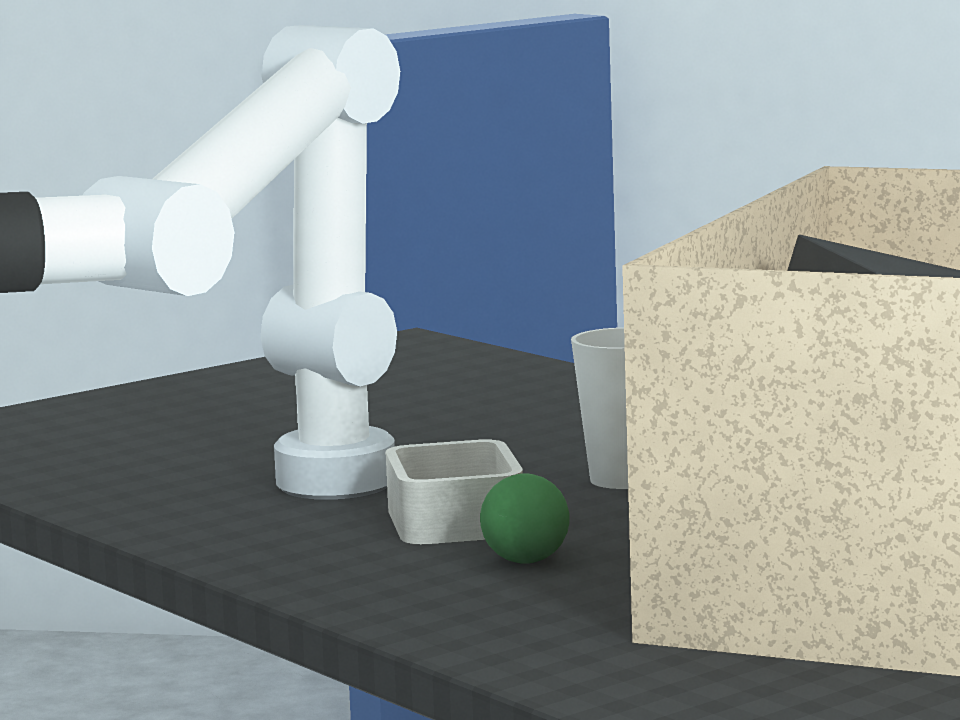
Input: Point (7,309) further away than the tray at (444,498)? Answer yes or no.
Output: Yes
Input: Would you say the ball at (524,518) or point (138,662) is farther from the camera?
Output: Point (138,662)
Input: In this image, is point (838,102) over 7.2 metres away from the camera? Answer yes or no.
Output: No
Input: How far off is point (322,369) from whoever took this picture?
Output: 1.88 metres
